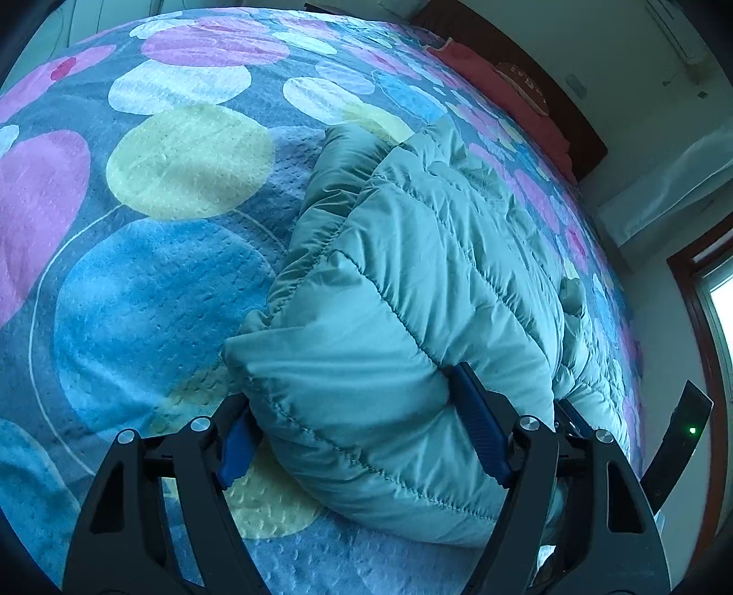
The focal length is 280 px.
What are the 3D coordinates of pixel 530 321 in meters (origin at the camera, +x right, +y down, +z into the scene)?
(0.092, 0.014, 0.140)

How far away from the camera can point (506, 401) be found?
3.29 inches

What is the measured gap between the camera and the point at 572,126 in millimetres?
1174

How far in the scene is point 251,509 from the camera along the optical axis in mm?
80

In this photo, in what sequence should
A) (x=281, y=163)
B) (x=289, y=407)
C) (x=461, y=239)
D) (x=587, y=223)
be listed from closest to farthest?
(x=289, y=407), (x=461, y=239), (x=281, y=163), (x=587, y=223)

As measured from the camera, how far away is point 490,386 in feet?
0.387

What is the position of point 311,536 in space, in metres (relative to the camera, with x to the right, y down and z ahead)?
(-0.023, 0.100, 0.084)

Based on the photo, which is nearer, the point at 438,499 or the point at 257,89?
the point at 438,499

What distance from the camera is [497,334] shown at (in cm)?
12.1

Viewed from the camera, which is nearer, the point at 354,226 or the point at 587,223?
the point at 354,226

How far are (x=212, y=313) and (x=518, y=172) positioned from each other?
590mm

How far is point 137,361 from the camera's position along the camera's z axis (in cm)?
8.1

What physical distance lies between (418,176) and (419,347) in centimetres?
8.8

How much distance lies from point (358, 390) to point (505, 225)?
0.153 m

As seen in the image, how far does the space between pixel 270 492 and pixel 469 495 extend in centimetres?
8.0

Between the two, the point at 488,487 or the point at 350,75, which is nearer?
the point at 488,487

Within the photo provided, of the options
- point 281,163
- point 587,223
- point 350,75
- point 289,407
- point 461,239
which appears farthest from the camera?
point 587,223

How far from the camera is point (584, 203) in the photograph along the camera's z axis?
1148mm

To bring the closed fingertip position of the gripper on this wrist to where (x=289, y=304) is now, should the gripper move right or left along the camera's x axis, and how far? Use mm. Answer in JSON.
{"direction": "left", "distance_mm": 25}

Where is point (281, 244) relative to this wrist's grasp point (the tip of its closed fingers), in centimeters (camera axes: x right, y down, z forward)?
(-4.3, -6.2, 0.8)

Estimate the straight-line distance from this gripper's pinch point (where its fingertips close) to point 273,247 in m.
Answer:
0.076

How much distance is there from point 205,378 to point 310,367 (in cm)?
4.9

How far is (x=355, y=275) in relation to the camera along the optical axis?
0.309ft

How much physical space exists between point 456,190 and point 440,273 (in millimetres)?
63

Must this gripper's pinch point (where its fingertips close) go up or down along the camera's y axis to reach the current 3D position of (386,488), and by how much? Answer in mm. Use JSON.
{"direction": "down", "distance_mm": 34}

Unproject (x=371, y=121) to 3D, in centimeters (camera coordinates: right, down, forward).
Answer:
(0.5, -17.2, 23.9)

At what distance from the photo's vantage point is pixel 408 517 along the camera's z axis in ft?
0.284
